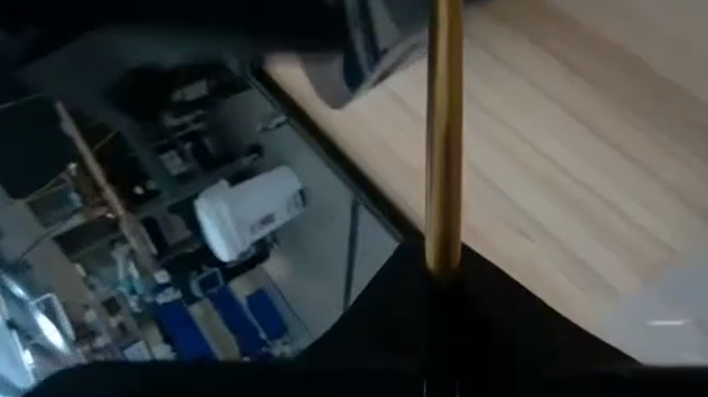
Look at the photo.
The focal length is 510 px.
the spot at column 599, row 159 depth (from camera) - 27.1 centimeters
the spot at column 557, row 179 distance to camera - 30.6 centimeters
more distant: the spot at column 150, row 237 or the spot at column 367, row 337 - the spot at column 150, row 237
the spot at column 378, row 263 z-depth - 275.1 centimeters
